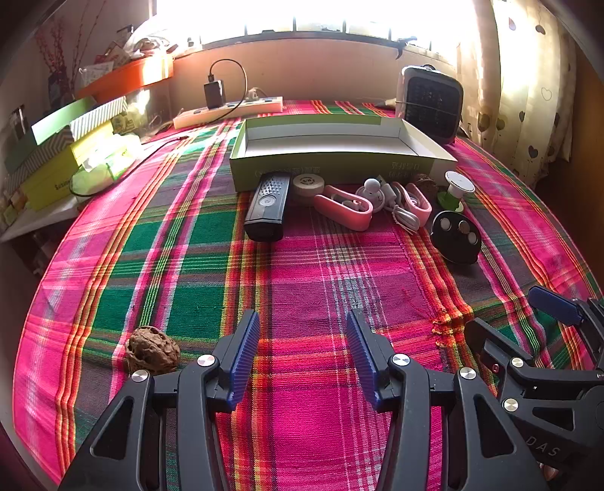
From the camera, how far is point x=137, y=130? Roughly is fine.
around 43 centimetres
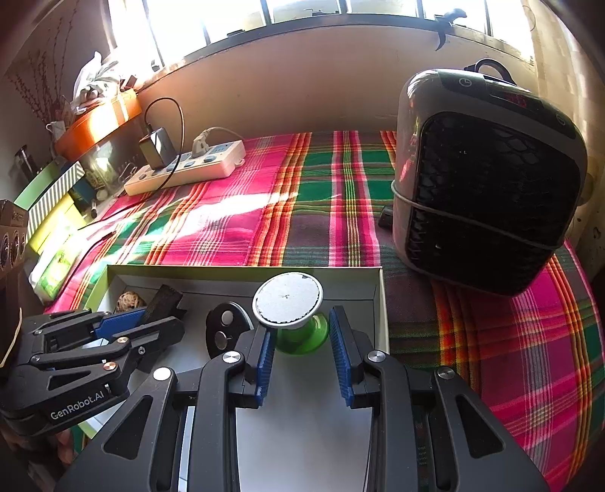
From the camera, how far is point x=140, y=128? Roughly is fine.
around 43 centimetres
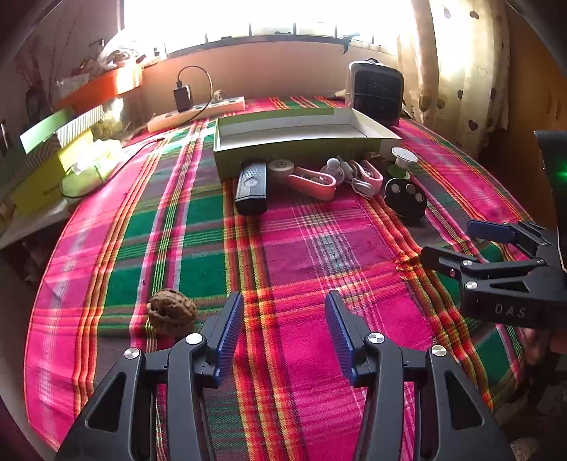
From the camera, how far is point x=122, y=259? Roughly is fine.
around 16 centimetres
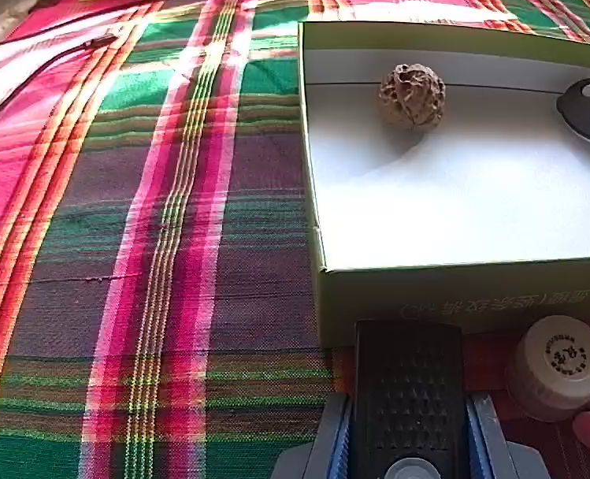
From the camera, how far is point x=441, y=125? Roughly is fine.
around 21 centimetres
